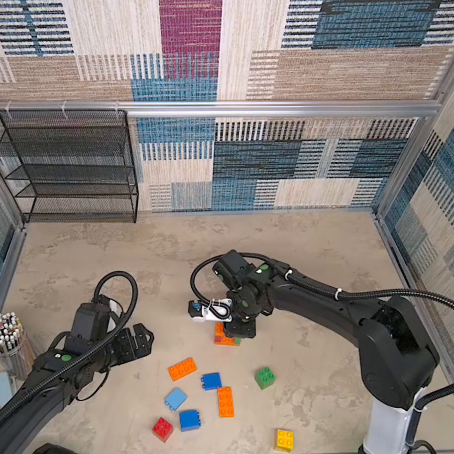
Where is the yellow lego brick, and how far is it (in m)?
(285, 441), 0.771 m
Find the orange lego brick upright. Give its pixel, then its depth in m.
(225, 405), 0.850 m
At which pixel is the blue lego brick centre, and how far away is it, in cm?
(212, 381), 88.6 cm
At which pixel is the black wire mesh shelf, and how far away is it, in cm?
(58, 165), 111.9 cm
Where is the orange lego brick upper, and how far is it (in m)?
(187, 367), 0.900 m
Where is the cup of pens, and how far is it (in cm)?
(1, 333), 76.5 cm
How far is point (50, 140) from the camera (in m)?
1.051
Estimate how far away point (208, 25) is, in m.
0.825
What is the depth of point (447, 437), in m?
0.814
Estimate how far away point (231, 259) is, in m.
0.750
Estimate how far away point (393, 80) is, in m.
0.941
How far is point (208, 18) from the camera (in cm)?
81.2
